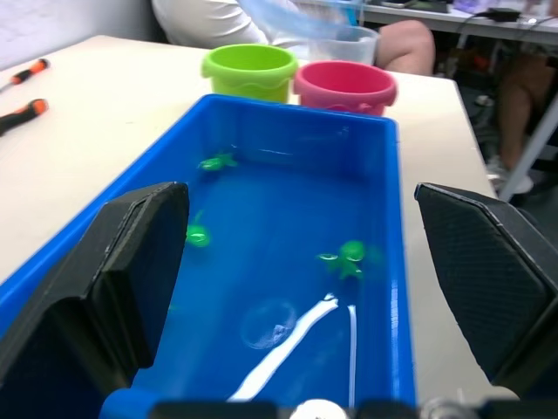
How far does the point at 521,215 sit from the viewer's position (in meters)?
0.068

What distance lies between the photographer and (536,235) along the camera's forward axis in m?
0.063

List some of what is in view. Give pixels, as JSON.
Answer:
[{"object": "clear cup", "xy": [349, 39]}]

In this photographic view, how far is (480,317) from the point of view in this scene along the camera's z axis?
0.227ft

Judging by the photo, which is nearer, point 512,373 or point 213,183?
point 512,373

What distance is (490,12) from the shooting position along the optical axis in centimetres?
101.2

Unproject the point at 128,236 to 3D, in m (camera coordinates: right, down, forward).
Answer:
(-0.027, 0.005, 0.063)

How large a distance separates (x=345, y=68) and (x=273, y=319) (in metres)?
0.325

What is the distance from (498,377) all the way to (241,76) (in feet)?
1.157

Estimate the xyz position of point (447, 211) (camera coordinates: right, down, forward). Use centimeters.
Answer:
(4.2, 0.1, 8.3)

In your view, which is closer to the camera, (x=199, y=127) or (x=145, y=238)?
(x=145, y=238)

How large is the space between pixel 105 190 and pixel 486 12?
1250 mm

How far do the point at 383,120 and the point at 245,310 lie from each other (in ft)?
0.690

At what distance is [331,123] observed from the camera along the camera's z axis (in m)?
0.324

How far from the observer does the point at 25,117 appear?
1.450ft

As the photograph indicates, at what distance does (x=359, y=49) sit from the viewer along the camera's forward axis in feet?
1.460

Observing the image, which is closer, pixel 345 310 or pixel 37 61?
pixel 345 310

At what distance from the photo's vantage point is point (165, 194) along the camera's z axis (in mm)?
78
